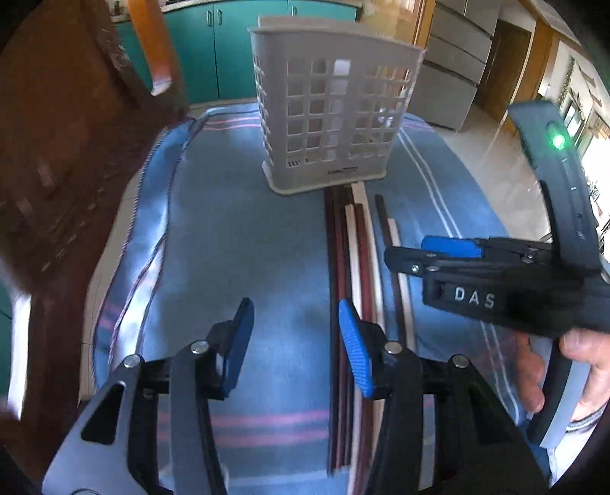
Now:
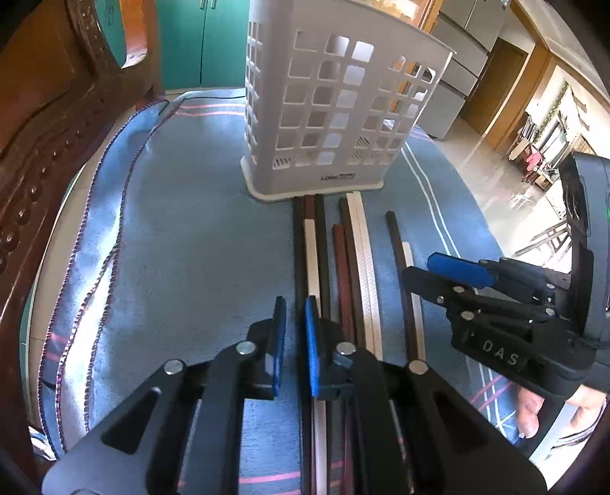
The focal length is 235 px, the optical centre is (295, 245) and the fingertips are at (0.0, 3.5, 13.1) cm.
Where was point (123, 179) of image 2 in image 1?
[166, 184]
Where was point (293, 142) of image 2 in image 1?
[300, 146]
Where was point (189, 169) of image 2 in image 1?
[220, 173]
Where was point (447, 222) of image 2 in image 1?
[447, 202]
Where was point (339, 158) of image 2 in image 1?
[340, 154]
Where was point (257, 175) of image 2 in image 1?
[275, 174]
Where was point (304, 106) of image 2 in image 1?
[304, 116]
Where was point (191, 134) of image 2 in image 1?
[219, 145]
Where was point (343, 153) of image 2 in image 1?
[343, 150]
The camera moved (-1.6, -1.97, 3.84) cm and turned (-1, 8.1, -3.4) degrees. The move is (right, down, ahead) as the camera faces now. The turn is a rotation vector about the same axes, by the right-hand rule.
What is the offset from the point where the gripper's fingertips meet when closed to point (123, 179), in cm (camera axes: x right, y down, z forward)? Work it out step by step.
In image 1: (166, 184)
Lens distortion: too large to triangulate
Estimated depth ≈ 15.3 cm
Right of the camera ≈ -14.5 cm
Down from the camera ≈ -5.6 cm
From the fingertips = (right, down, depth) − fingertips = (-14.5, -5.6, 15.3) − (0.0, 3.5, 13.1) = (-14.5, -9.1, 2.2) cm
Between the fingers? no
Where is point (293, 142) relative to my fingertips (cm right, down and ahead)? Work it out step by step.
In image 1: (300, 146)
Lens distortion: small
Corrected for the turn = (300, 146) rotated by (1, -8.1, 3.4) degrees = (273, 140)
Shift in x = 273 − 293 = -20 px
Pixels from centre = 273 − 295 = -22 px
Depth = (focal length × move right − pixels from centre × move ahead) ÷ shift = (235 × (-1.6) − (-22) × 3.84) ÷ (-20) = (-376 − (-84.48)) ÷ (-20) = -291.52 ÷ (-20) = 14.6 cm
Right of the camera ≈ -0.1 cm
Down from the camera ≈ -6.9 cm
From the fingertips = (right, down, depth) − fingertips = (-0.1, -6.9, 14.6) − (0.0, 3.5, 13.1) = (-0.1, -10.4, 1.5) cm
Between the fingers? no
